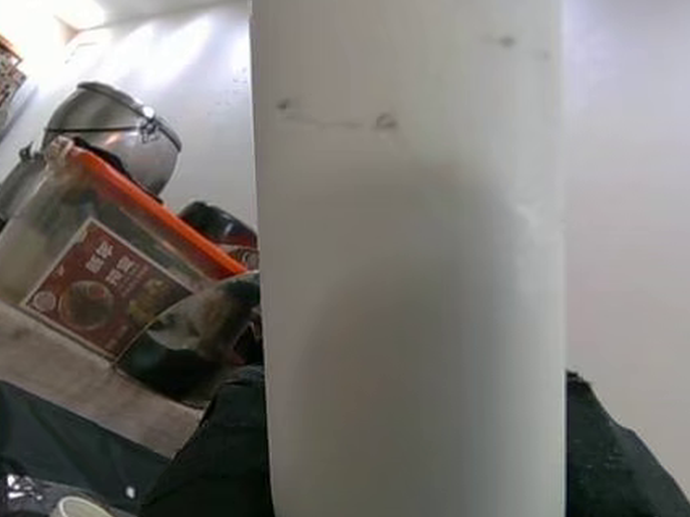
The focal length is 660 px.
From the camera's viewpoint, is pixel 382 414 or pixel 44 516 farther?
pixel 44 516

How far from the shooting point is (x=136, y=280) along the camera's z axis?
1096 millimetres

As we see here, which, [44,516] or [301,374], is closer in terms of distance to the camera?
[301,374]

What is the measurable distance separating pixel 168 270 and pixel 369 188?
1111mm

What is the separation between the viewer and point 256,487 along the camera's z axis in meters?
0.063

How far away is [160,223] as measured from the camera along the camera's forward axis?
3.652 feet

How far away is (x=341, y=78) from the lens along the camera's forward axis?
60 mm

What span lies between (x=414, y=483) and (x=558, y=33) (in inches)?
1.77

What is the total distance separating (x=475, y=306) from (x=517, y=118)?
0.017m

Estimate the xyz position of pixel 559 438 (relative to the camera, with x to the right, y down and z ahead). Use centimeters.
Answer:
(2.0, 1.7, 6.2)

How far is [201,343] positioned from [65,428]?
465 mm

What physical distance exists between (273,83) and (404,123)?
1.4 cm

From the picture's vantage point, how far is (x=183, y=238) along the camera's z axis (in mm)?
1142

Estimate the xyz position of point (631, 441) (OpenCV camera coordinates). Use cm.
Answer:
(3.0, 1.9, 6.8)

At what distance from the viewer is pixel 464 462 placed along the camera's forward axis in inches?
2.21

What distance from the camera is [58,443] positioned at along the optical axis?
683 mm

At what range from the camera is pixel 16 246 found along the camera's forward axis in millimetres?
1043

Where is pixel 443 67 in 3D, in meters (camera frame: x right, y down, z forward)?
(0.009, -0.017, 0.059)

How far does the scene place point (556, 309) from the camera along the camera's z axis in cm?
6.2

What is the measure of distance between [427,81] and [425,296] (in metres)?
0.019

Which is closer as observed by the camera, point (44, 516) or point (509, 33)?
point (509, 33)
